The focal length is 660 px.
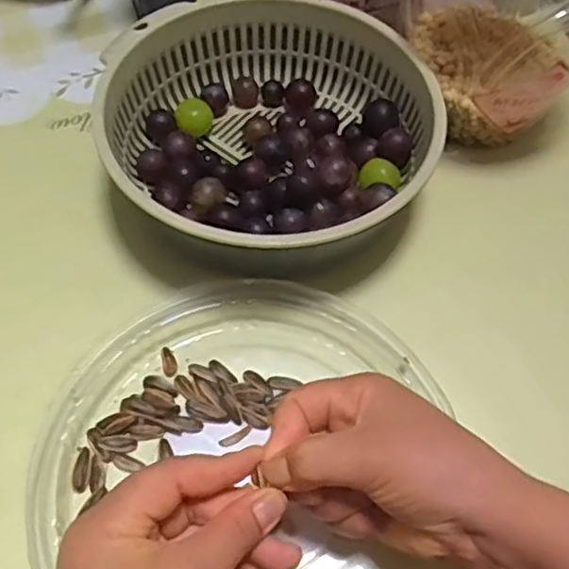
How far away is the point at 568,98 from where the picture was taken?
1.730 ft

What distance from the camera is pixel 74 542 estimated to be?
271mm

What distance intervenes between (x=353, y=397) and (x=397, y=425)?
0.092ft

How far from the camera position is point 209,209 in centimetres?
45.2

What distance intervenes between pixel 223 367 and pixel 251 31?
267 mm

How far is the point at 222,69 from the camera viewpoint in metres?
0.525

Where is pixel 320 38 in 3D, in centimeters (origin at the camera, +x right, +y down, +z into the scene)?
(2.8, -19.0, 50.6)

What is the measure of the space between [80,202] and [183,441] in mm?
199

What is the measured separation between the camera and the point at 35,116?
1.730 ft

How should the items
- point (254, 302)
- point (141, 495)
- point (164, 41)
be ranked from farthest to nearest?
1. point (164, 41)
2. point (254, 302)
3. point (141, 495)

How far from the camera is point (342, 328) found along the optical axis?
42.5 cm

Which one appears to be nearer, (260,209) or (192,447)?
(192,447)

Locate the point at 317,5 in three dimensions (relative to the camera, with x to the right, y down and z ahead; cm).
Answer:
(2.5, -20.8, 48.8)

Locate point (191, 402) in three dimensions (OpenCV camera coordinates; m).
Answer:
(-0.056, 0.071, 0.398)

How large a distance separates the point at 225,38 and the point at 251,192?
0.452ft

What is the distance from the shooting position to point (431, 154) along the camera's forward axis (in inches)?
16.31

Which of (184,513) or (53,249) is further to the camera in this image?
(53,249)

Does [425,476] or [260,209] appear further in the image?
[260,209]

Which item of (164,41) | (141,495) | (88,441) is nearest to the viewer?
(141,495)

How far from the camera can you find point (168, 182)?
46.2 centimetres

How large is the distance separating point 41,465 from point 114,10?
0.421m

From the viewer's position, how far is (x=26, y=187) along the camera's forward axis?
1.603 ft

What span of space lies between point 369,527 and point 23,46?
49.1cm
